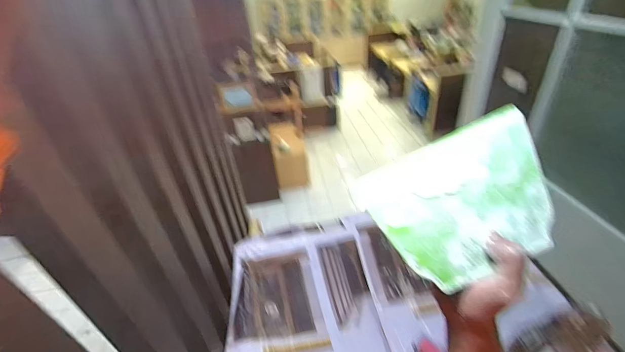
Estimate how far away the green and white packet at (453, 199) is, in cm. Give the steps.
Edge pixels: (356, 203), (526, 118)
Actual size ≈ 18.5 cm
Size in pixels = √((526 - 356)² + (203 - 118)²) = 190 px
Focal length ≈ 300 px
Distance = focal length × actual size / size in pixels = 300 × 18.5 / 190 = 29.2 cm
